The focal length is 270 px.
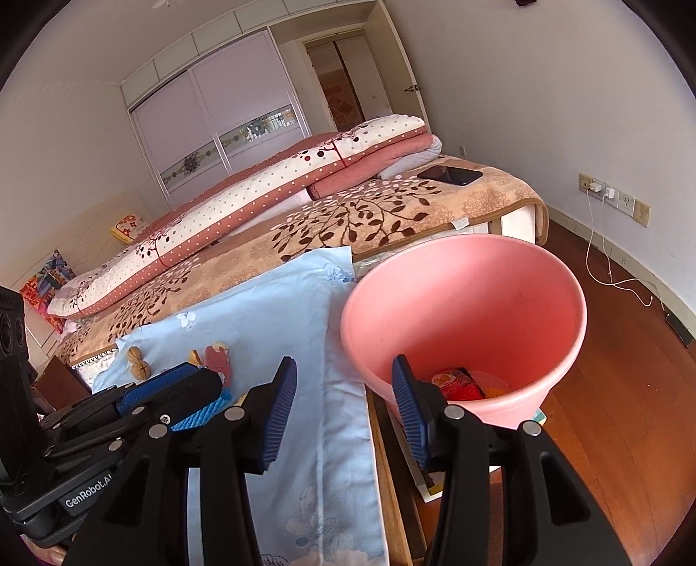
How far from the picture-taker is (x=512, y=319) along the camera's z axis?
0.29 m

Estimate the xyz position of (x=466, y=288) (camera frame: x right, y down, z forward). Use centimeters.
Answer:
(15.2, -1.0, 31.3)

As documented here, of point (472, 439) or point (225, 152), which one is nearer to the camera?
point (472, 439)

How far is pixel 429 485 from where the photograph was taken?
11.20 inches

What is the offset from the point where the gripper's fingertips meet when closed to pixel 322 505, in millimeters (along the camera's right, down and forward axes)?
(-16, 101, 8)

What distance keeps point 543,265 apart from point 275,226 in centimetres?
55.6

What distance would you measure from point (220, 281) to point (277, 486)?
1.477ft

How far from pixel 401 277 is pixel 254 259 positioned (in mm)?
337

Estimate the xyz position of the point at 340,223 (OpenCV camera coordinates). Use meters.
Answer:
(-0.009, -0.141, 0.508)

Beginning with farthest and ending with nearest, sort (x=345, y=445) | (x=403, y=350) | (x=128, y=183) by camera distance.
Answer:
1. (x=128, y=183)
2. (x=403, y=350)
3. (x=345, y=445)

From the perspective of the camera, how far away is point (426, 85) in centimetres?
179.8

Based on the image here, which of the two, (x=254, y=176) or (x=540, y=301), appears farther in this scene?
(x=254, y=176)

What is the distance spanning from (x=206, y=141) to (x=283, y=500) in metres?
2.99

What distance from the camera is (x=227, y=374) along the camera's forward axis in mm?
280

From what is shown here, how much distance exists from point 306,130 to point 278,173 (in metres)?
2.08

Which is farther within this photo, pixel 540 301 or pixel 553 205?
pixel 553 205

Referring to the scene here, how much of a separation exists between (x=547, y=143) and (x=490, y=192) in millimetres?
1073

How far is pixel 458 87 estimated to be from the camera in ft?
4.61

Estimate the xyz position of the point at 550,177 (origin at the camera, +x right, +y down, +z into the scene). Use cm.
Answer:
(109.6, -63.2, 102.2)

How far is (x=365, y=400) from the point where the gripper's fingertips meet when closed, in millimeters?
101

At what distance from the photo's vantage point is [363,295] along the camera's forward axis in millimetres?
275

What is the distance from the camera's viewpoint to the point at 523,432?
6.2 cm

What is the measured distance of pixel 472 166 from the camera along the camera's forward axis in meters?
0.54

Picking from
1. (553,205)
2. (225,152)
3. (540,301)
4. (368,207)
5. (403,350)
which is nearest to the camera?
(540,301)

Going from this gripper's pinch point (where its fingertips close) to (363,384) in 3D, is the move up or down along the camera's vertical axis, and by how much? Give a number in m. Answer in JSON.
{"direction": "down", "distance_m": 0.042}

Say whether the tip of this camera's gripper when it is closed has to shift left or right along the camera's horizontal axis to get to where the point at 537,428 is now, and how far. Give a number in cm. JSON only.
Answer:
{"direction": "right", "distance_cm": 6.1}

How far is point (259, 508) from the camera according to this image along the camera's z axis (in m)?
0.15
